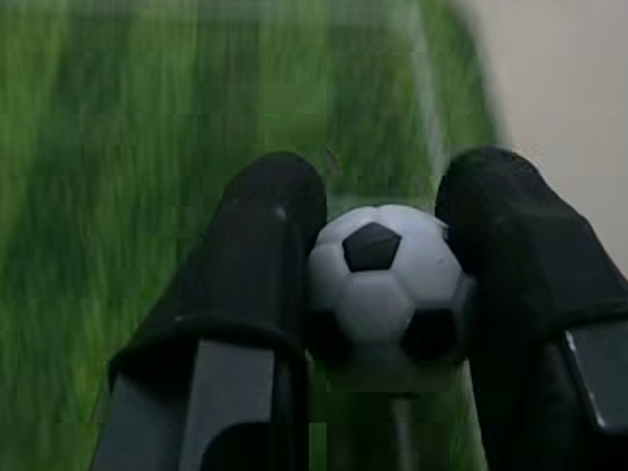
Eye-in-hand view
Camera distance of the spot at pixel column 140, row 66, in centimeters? about 15.6 cm
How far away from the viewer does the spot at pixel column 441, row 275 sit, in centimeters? about 8.3 cm
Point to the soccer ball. column 385, row 282
